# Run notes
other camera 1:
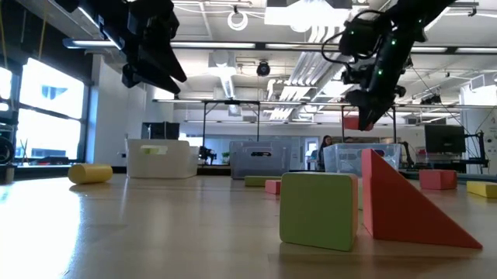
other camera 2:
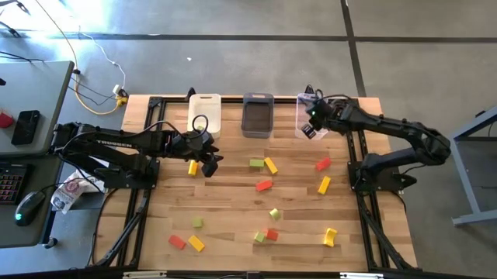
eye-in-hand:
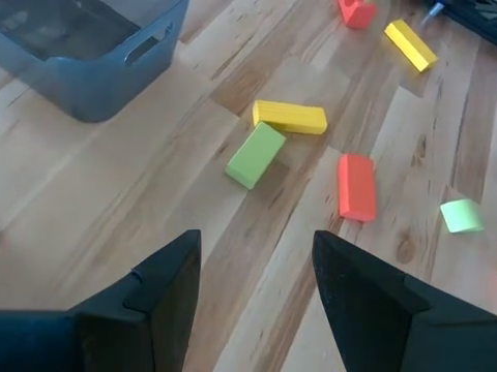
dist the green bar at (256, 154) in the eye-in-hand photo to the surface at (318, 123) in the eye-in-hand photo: 7.8 centimeters
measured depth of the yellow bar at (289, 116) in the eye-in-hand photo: 32.5 centimeters
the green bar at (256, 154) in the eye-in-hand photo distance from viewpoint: 29.7 centimeters
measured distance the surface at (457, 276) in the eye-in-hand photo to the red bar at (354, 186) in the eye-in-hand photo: 12.9 centimeters
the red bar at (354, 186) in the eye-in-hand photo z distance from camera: 31.2 centimeters
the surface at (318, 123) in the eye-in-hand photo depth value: 33.1 centimeters
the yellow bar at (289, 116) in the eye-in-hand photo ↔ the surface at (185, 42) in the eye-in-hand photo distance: 13.6 centimeters
